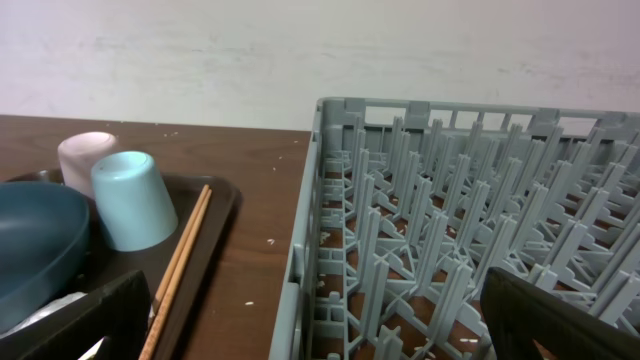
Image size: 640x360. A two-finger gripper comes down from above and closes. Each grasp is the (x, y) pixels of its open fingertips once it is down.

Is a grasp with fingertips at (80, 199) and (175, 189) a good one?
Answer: Yes

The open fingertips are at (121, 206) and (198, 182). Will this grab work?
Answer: No

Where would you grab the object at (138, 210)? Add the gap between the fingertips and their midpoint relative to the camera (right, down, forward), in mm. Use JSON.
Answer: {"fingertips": [[82, 204], [174, 180]], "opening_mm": 83, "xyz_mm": [-187, 13, 325]}

